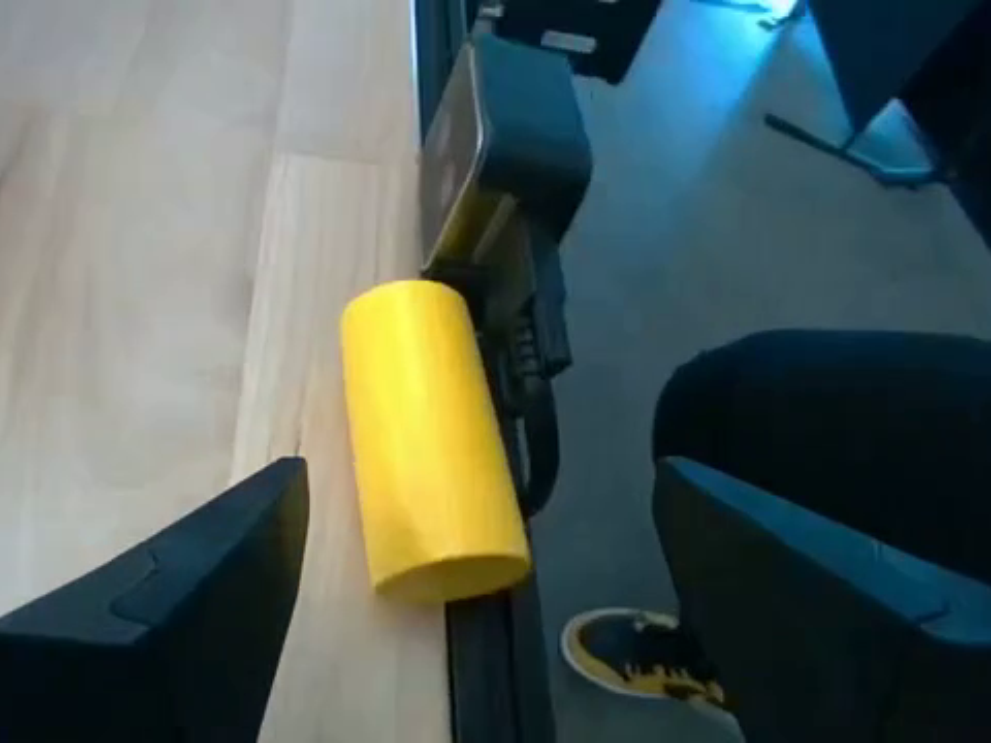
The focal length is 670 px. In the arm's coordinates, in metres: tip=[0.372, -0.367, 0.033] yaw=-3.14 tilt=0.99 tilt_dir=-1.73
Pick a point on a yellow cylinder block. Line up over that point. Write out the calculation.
Yellow cylinder block: at (430, 442)
Where the gripper would land: (462, 513)
Gap right in the image ≈ -0.006 m
Gap up in the image ≈ 0.013 m
Image right, in the arm's axes = (cos(yaw), sin(yaw)) = (cos(-3.14), sin(-3.14)) = (-1.000, -0.002)
Image up, in the arm's axes = (-sin(yaw), cos(yaw)) = (0.002, -1.000)
Move = gap right * image right + gap up * image up = -0.006 * (-1.000, -0.002) + 0.013 * (0.002, -1.000) = (0.006, -0.013) m
Target = tip + move = (0.372, -0.367) + (0.006, -0.013) = (0.378, -0.380) m
Length of the move = sqrt(0.006^2 + (-0.013)^2) = 0.014 m
Lined up to begin with (within 0.02 m)? 0.014 < 0.02, so yes
